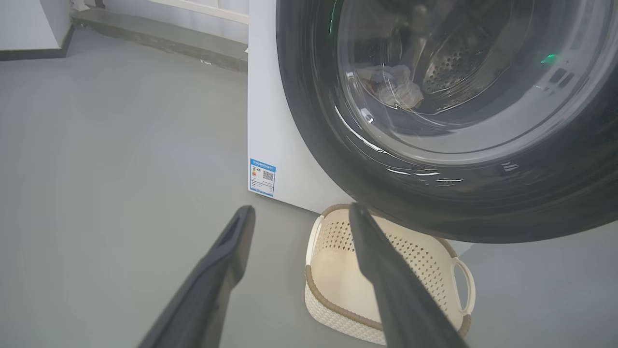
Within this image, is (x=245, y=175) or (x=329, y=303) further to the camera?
(x=245, y=175)

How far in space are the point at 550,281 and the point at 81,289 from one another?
1064 mm

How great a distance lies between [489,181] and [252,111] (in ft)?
1.414

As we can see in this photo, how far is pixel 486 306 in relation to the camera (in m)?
0.510

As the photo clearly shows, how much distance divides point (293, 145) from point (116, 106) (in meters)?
0.744

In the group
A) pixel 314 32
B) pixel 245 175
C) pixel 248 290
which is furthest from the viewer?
pixel 245 175

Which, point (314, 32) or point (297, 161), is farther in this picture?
point (297, 161)

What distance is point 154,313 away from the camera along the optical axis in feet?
1.318

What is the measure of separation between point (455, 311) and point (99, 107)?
1.151 m

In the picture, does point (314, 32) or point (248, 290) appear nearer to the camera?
point (314, 32)

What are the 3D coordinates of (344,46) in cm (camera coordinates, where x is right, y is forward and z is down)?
(5.5, 36.0, -18.7)

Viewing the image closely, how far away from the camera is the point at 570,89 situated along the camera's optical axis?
32.4 cm

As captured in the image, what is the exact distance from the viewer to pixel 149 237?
50.3 centimetres

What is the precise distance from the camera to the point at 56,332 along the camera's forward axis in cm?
35.4

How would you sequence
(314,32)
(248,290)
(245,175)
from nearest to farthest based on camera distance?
(314,32) → (248,290) → (245,175)

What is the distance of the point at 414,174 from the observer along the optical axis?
0.397 meters

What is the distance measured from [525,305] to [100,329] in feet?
2.837

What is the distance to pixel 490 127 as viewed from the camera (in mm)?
388

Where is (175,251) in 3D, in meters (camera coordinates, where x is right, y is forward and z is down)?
(-0.278, 0.492, 0.173)

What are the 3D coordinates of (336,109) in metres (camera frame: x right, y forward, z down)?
(0.048, 0.394, -0.098)

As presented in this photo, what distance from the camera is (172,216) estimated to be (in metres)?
0.550

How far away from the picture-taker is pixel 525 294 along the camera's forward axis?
0.549 metres

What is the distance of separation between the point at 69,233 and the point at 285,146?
1.598 ft
